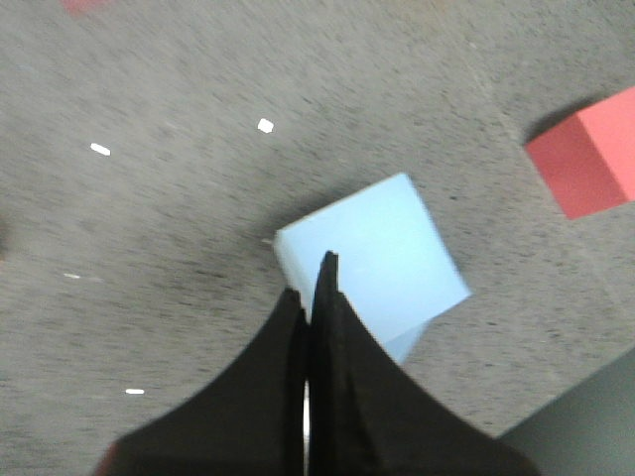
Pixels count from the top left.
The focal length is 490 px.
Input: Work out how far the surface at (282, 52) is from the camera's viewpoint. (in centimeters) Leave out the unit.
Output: 34.3
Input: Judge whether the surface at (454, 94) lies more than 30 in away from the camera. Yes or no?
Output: no
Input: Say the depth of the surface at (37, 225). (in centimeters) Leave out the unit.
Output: 30.0
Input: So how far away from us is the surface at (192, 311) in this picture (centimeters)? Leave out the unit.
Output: 30.1
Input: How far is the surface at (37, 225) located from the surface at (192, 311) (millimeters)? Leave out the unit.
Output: 109
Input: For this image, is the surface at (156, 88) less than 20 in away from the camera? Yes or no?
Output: yes
